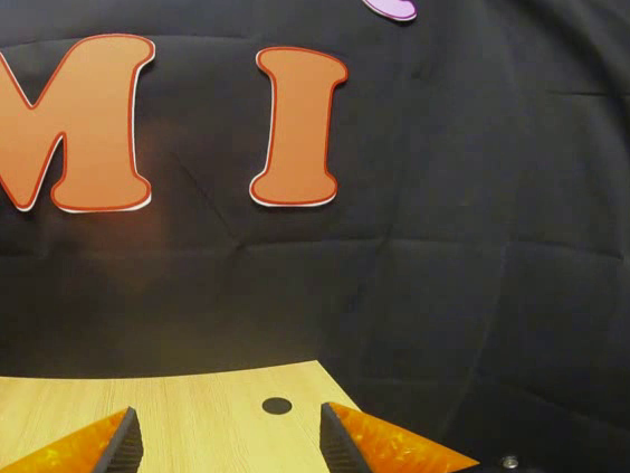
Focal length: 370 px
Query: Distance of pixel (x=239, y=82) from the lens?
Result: around 20.6in
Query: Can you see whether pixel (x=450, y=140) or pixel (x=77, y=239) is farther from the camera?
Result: pixel (x=450, y=140)
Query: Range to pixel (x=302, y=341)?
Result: around 28.0in
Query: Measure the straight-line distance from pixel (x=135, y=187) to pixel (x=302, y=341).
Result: around 18.4in
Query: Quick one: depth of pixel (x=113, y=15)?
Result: around 15.9in
